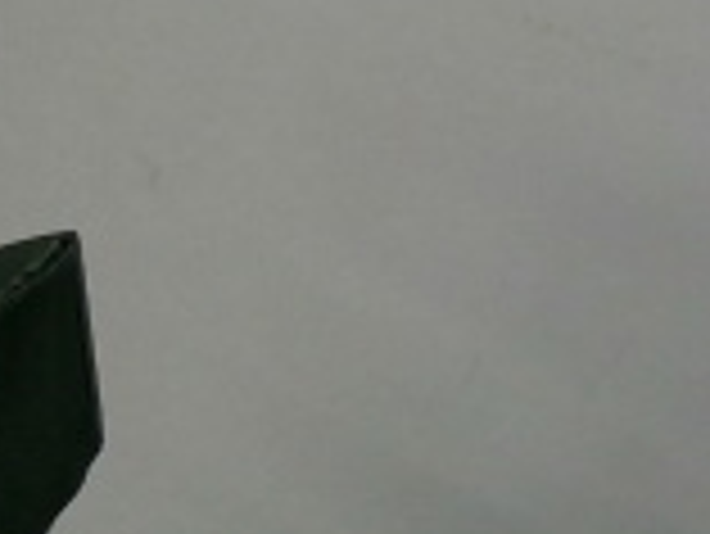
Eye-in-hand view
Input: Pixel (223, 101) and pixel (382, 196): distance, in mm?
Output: 46 mm
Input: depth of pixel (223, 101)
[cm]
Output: 21 cm
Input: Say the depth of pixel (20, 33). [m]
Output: 0.23 m
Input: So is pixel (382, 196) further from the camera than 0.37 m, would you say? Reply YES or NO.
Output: NO
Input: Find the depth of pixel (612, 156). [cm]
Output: 18 cm
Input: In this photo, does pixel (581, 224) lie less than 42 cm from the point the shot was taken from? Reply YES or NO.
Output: YES
